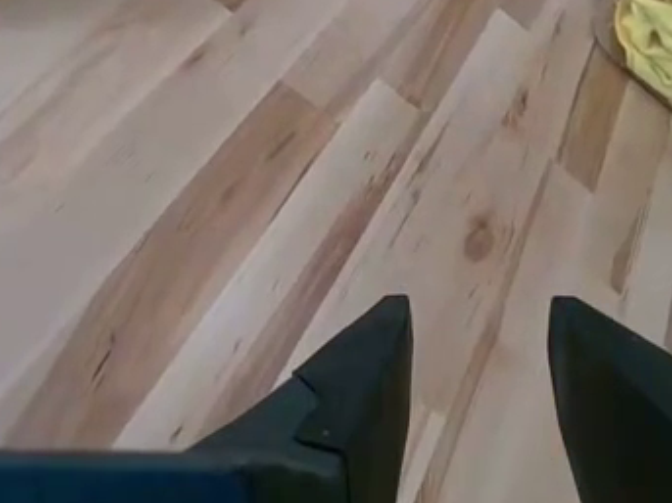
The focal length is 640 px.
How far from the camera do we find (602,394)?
7.9cm

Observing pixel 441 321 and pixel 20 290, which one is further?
pixel 441 321

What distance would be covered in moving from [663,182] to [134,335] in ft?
1.347

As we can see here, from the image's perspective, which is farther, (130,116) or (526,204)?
(526,204)

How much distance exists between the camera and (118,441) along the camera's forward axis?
0.907 ft

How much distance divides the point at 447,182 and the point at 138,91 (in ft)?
0.602

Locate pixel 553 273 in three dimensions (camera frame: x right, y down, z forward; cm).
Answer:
(14.3, 1.4, 40.1)

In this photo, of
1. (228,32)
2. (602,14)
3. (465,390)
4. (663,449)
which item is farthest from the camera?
(602,14)

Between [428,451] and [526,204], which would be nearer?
[428,451]

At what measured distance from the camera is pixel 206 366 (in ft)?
0.982

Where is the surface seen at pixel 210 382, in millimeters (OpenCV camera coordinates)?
(-54, 58, 298)

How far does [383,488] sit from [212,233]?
257mm

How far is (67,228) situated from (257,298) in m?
0.089

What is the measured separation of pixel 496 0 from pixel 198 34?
248 mm

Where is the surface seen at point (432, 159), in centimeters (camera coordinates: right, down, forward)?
(6.2, -5.8, 39.7)

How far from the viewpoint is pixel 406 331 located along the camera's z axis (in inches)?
3.67

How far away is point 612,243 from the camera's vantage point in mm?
434

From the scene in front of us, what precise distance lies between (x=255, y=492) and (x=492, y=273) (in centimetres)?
36.0

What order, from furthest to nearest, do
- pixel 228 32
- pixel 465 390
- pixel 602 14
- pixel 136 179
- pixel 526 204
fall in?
pixel 602 14, pixel 526 204, pixel 228 32, pixel 465 390, pixel 136 179

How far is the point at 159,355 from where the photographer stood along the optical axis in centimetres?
29.4

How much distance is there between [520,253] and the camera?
39.6 centimetres

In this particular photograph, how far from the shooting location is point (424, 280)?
36.0cm

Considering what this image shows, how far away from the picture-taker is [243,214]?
1.096 feet
